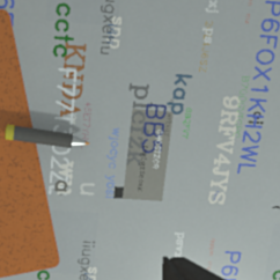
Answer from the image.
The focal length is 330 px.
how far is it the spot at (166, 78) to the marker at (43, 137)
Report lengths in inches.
approx 5.6 in
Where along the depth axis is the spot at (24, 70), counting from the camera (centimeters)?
Roughly 31.9 cm from the viewpoint.
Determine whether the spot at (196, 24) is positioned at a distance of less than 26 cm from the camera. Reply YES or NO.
NO
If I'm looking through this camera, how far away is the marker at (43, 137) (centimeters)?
It's about 31.7 cm away.
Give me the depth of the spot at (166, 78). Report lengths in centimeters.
Looks like 36.0 cm.
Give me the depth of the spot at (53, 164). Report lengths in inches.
It's about 13.5 in away.
